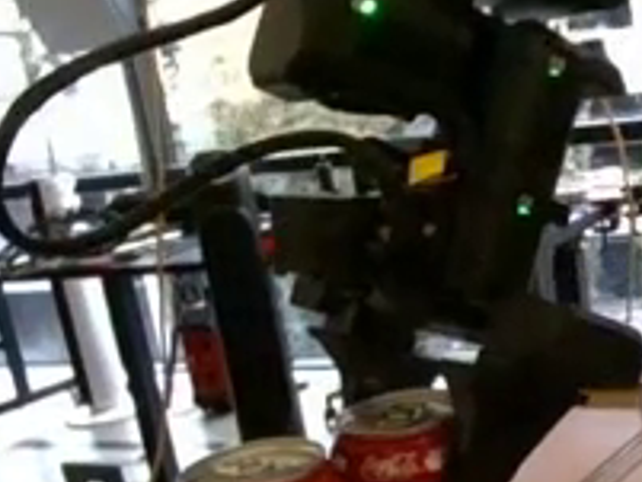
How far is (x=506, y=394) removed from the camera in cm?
39.1

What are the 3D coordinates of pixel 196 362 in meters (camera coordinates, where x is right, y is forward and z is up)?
(-0.358, 3.314, -0.373)

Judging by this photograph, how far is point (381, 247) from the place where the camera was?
1.385 ft

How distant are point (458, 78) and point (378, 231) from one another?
0.224 feet

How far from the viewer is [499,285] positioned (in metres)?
0.404

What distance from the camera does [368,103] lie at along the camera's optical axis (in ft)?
1.376

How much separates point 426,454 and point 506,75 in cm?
15.2

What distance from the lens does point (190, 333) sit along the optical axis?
331.6 cm

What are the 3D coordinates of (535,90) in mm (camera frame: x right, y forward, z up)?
(84, 412, 60)

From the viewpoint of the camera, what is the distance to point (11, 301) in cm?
410.4

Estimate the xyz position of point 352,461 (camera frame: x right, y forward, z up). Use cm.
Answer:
(1.2, 40.2, -8.4)

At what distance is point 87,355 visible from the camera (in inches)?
139.41

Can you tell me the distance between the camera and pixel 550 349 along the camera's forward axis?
0.386 meters

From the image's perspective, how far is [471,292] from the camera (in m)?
0.405
